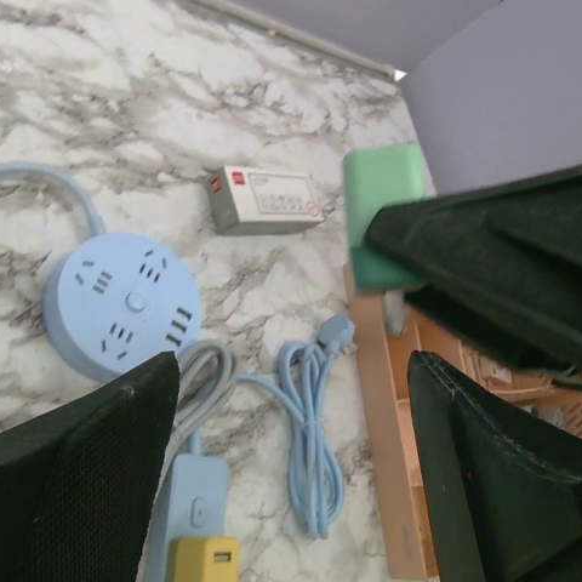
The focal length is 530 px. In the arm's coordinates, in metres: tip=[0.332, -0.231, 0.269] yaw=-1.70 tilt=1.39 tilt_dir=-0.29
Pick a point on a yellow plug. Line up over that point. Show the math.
Yellow plug: at (205, 557)
Spot straight below the gripper: (19, 466)
Offset right in the picture ≈ 0.093 m
Offset up in the picture ≈ -0.050 m
Picture right, in the arm's axes = (cos(yaw), sin(yaw)) = (cos(-1.70), sin(-1.70)) = (-0.129, -0.992)
Picture up, in the arm's axes = (-sin(yaw), cos(yaw)) = (0.992, -0.129)
Move = offset right × picture right + offset up × picture up = 0.093 × (-0.129, -0.992) + (-0.050) × (0.992, -0.129) = (-0.062, -0.086) m
New position = tip + move = (0.332, -0.231) + (-0.062, -0.086) = (0.270, -0.317) m
Distance to move = √((-0.062)² + (-0.086)²) = 0.106 m
Already lined up (within 0.02 m)? 0.106 ≥ 0.02, so no
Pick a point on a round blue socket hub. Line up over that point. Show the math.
Round blue socket hub: at (123, 303)
Spot straight below the gripper: (19, 466)
Offset right in the picture ≈ 0.035 m
Offset up in the picture ≈ 0.110 m
Picture right, in the arm's axes = (cos(yaw), sin(yaw)) = (cos(-1.70), sin(-1.70)) = (-0.129, -0.992)
Picture up, in the arm's axes = (-sin(yaw), cos(yaw)) = (0.992, -0.129)
Move = offset right × picture right + offset up × picture up = 0.035 × (-0.129, -0.992) + 0.110 × (0.992, -0.129) = (0.105, -0.049) m
New position = tip + move = (0.332, -0.231) + (0.105, -0.049) = (0.437, -0.280) m
Distance to move = √(0.105² + (-0.049)²) = 0.116 m
Already lined up (within 0.02 m)? 0.116 ≥ 0.02, so no
